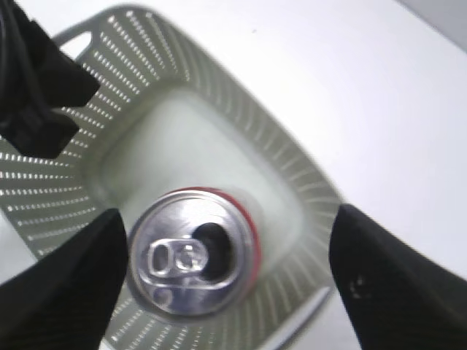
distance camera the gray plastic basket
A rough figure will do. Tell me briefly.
Somewhere near 36 centimetres.
